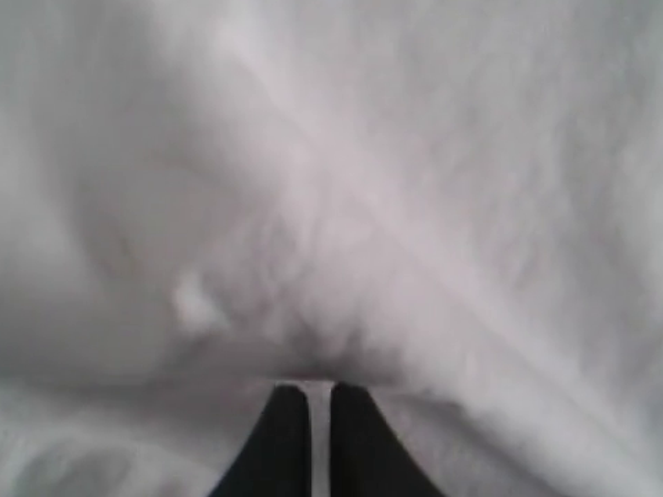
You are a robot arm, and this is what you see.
Input: depth from camera for the surface at (659, 40)
Answer in a sentence.
Output: Its depth is about 5.0 in.
Input: what depth is the surface at (378, 316) at
Answer in a sentence.
Output: The surface at (378, 316) sits about 5.4 in away.
Input: Depth estimate for the surface at (593, 302), please. Answer in a sentence.
Output: The camera is 5.4 in from the surface at (593, 302).
Input: the depth at the surface at (447, 15)? Tell me briefly.
Output: 5.0 in.
Input: Guess how far the surface at (166, 356) is from the lens. Answer in a sentence.
Output: I'd estimate 5.7 in.
Input: please estimate depth for the surface at (172, 188)
Tell me briefly.
Output: Approximately 5.4 in.
